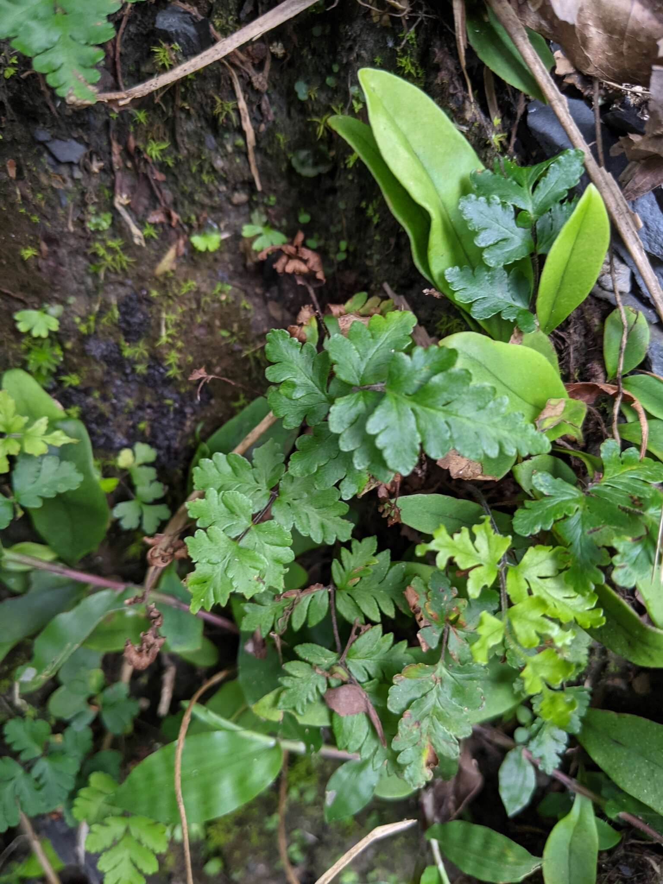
Operator: What is the length of the small gray stone @ (560, 137) at its widest or tallest, whichever is longer? Answer in cm. Tell me briefly.
Robot: 3.2 centimeters end to end.
Operator: Do you know how wide the small gray stone @ (560, 137) is? Answer in cm. Answer in a sentence.
Robot: It measures about 1.8 centimeters.
Operator: longest dimension the dark green leaf @ (201, 777)
Answer in cm. Answer in a sentence.
Robot: It's about 5.3 centimeters long.
Operator: Estimate depth: the strap-shaped green leaf @ (389, 188). Answer in cm. Answer in a sentence.
Robot: It's roughly 17.5 centimeters from the lens.
